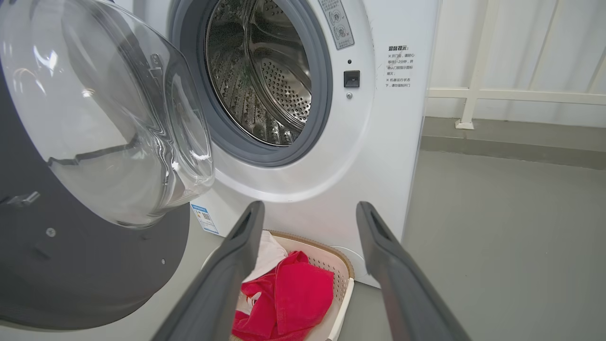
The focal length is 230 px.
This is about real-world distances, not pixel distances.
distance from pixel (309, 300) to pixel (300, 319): 4 cm.
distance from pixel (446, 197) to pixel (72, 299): 95 cm.
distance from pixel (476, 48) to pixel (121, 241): 142 cm.
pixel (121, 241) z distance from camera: 24 cm.
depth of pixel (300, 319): 44 cm.
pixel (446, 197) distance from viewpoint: 82 cm.
